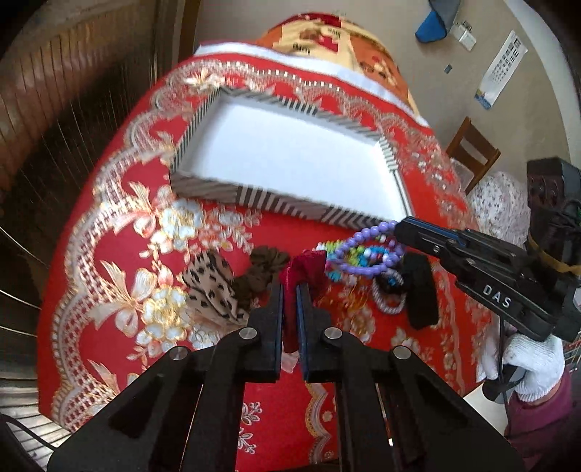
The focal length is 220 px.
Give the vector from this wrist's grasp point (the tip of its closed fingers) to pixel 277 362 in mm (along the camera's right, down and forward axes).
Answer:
(-3, 5, -66)

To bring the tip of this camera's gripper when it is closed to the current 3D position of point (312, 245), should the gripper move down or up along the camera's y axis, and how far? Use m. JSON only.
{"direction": "up", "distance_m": 0.026}

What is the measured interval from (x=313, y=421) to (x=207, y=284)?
171 millimetres

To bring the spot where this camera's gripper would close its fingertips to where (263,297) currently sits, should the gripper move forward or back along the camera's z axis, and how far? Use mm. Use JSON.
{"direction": "forward", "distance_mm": 82}

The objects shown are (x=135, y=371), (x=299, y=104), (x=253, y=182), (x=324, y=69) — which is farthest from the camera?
(x=324, y=69)

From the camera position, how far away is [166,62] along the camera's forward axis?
1.622 feet

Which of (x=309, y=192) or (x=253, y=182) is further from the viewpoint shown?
(x=309, y=192)

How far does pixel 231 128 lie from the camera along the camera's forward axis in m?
0.31

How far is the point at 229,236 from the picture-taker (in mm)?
234

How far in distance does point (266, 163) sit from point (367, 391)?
0.29 meters

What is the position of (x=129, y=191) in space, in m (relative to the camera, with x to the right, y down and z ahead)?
(-0.191, -0.057, 0.217)

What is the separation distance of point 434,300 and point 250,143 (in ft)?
1.13

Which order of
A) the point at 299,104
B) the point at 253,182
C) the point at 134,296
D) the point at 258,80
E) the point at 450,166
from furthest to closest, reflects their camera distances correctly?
1. the point at 450,166
2. the point at 258,80
3. the point at 299,104
4. the point at 253,182
5. the point at 134,296

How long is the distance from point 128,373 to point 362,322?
0.828 feet

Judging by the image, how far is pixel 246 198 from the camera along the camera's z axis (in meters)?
0.24

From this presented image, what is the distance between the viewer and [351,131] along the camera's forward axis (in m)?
0.39

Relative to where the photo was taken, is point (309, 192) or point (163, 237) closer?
point (163, 237)

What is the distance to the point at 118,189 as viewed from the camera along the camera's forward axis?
213 millimetres

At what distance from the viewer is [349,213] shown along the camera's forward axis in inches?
10.04

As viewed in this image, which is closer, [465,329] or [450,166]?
[465,329]

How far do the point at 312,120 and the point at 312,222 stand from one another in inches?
8.77

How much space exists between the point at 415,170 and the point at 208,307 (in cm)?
51.0

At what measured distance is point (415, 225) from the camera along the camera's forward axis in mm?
155

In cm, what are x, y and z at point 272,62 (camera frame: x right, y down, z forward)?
(-3.6, -40.9, 40.3)

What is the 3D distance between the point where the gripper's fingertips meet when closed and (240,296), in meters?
0.08

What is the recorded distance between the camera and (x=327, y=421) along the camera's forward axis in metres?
0.17

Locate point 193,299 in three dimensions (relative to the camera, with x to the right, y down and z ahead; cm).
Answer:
(-7.6, 4.9, 16.4)
